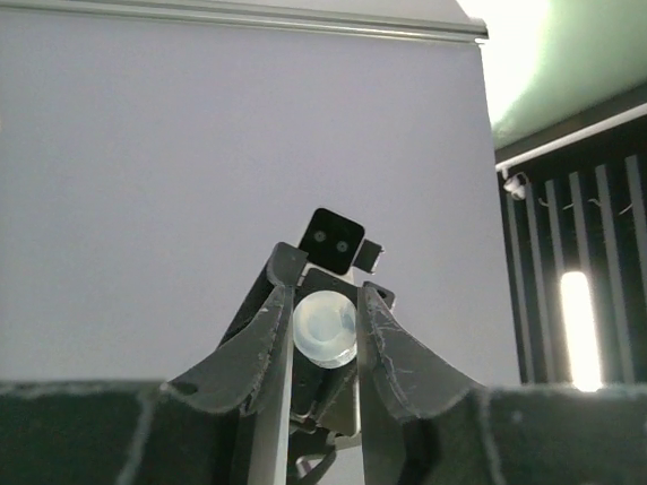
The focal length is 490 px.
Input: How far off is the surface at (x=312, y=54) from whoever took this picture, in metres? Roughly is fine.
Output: 0.90 m from the camera.
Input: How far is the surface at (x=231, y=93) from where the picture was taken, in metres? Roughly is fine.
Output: Looks like 0.84 m.
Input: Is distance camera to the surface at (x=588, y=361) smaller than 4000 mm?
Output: Yes
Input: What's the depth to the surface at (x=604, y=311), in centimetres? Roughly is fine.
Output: Depth: 200 cm.
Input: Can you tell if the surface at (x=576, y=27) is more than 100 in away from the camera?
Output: No
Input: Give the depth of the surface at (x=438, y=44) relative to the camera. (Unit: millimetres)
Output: I'd estimate 979 mm.
